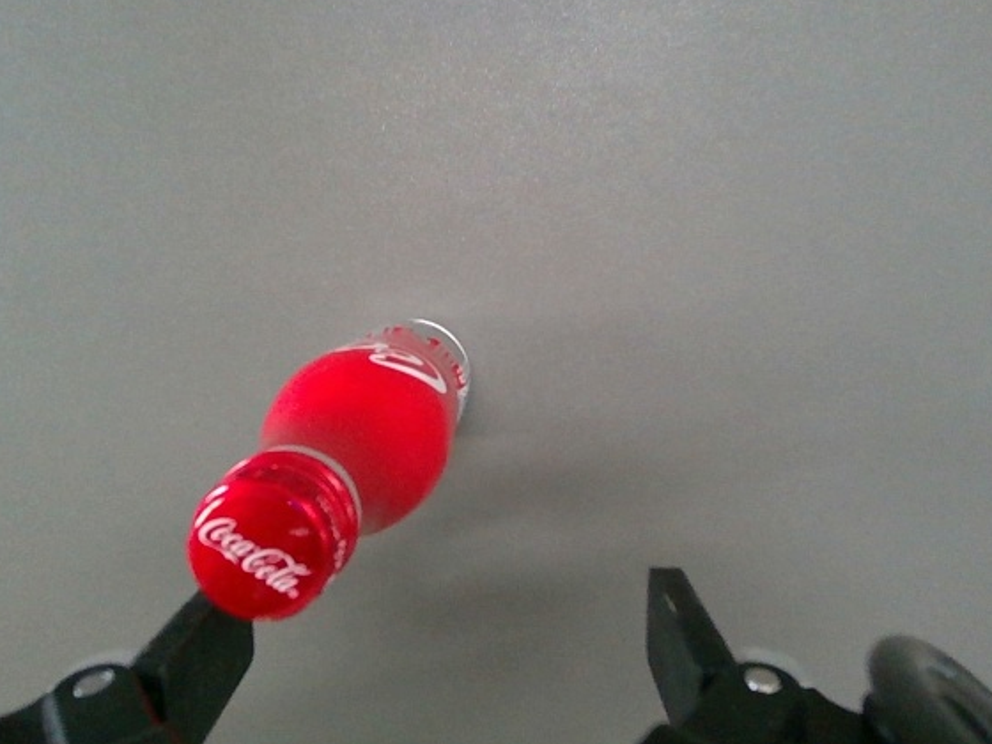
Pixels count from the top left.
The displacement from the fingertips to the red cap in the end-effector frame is 2.5cm left, 2.8cm up and 4.0cm back.
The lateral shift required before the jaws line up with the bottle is 1.8cm left.
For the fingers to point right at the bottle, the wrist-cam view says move up.
